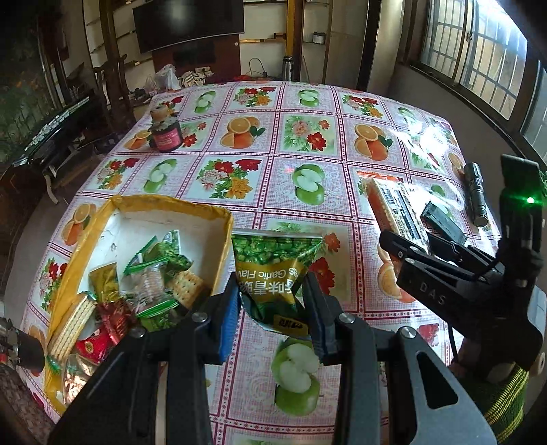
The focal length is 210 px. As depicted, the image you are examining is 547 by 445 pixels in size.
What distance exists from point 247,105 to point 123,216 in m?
0.327

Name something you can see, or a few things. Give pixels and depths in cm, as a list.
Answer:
- green pea snack bag (274, 270): 10.7 cm
- yellow-rimmed snack box (137, 205): 22.9 cm
- fruit-and-flower tablecloth (308, 144): 34.5 cm
- pink-labelled jar (166, 135): 32.2 cm

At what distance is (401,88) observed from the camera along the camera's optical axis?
4.291 feet

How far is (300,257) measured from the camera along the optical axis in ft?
0.366

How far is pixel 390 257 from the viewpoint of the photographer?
0.555 feet

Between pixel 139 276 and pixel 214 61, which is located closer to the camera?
pixel 139 276

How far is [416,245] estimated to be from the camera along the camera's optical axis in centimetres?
14.0

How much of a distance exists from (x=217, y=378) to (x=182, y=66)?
268.6 cm

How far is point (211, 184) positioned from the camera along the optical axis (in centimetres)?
29.5

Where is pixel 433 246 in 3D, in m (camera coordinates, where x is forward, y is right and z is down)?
(0.166, 0.164, 0.020)

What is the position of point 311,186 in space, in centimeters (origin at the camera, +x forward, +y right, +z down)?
(28.8, 5.6, -5.5)

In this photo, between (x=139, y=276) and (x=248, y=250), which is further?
(x=139, y=276)

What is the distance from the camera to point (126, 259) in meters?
0.216

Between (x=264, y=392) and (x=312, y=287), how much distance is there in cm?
13.0

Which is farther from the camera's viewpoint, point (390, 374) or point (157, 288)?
point (157, 288)

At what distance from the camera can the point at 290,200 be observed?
272 mm

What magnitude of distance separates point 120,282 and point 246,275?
19.7cm

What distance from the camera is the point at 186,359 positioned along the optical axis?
0.171ft
